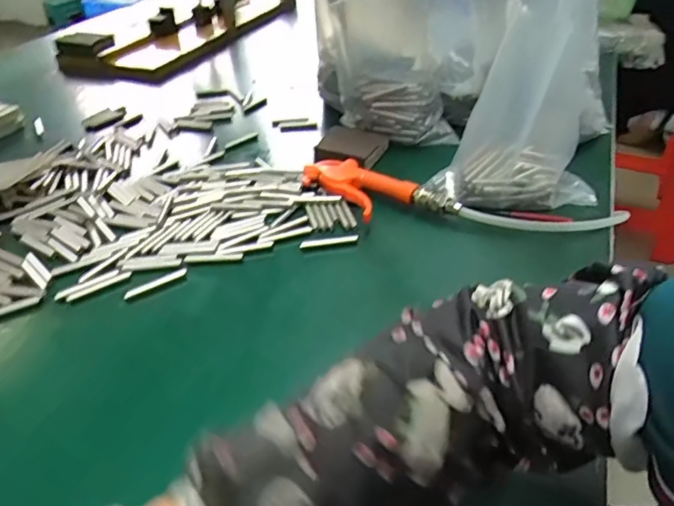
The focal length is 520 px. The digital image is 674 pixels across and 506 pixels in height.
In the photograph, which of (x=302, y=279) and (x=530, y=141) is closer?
(x=302, y=279)

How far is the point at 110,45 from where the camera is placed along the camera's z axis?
1097 millimetres

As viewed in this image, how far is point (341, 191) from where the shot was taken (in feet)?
1.90

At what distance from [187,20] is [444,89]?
2.410 ft

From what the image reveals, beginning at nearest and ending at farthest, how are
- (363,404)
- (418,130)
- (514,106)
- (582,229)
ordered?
(363,404)
(582,229)
(418,130)
(514,106)

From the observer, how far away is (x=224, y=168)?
671mm

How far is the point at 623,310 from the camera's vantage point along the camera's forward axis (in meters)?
0.21

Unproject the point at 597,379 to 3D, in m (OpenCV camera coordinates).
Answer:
(0.105, 0.051, 0.210)

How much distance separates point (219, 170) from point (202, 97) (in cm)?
35.1

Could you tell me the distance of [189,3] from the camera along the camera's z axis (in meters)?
1.16

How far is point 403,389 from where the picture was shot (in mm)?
233

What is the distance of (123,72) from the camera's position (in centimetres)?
99.9

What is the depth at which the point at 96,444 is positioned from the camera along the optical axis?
39.4 cm

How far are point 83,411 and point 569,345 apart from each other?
0.36 m

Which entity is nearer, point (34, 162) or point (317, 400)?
point (317, 400)

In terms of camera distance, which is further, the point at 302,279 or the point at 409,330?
the point at 302,279

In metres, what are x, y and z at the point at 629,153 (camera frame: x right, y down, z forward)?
(1.109, -0.378, 1.971)

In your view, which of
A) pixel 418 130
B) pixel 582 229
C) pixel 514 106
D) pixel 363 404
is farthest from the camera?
pixel 514 106

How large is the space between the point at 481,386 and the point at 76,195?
568mm

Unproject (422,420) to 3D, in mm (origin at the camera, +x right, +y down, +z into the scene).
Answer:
(38, 74, 229)

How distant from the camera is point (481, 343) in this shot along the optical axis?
0.25 metres

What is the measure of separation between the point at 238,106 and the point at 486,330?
0.69m

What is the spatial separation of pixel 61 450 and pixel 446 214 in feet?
1.33
